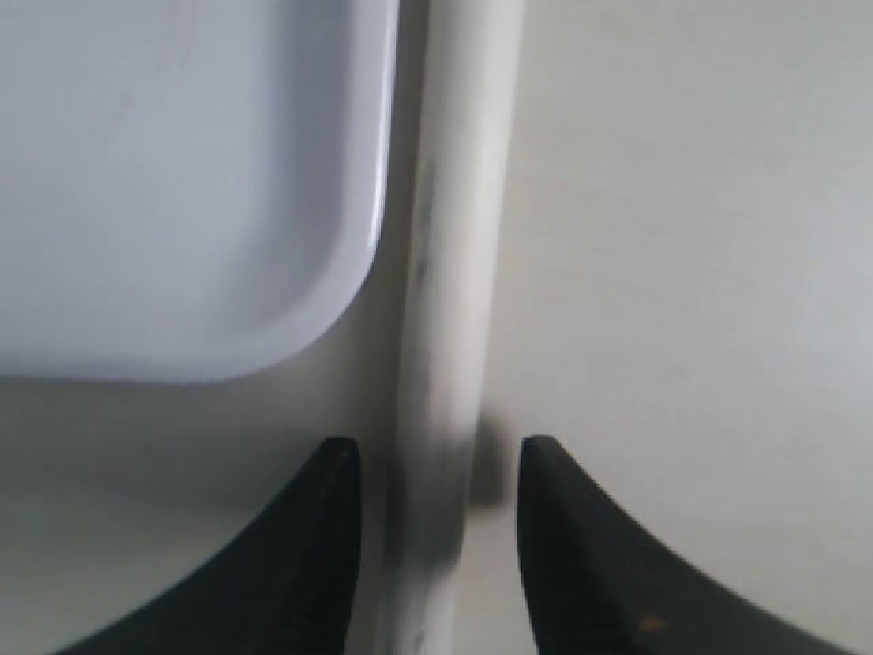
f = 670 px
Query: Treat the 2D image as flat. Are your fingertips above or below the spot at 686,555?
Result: above
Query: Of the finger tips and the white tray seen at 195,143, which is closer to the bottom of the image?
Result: the finger tips
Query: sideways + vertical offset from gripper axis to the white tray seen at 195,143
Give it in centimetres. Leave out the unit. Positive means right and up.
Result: [-4.0, 5.9]
